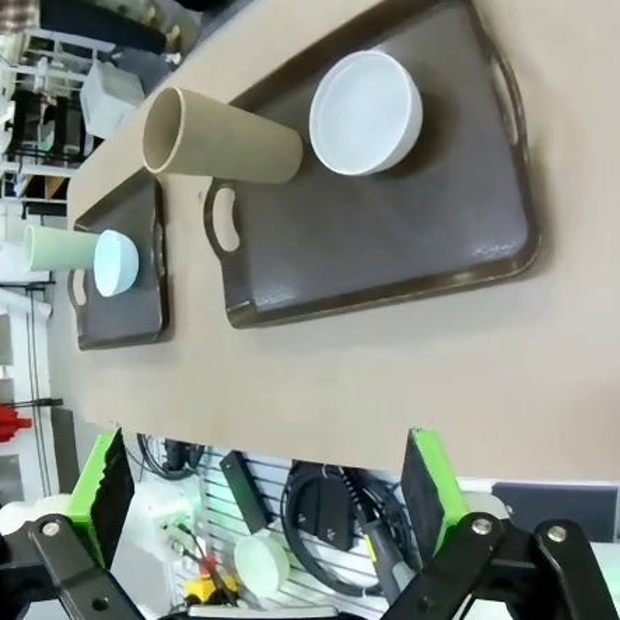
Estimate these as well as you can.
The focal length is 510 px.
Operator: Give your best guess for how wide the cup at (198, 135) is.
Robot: 75 mm
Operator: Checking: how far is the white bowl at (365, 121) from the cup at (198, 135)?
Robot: 164 mm
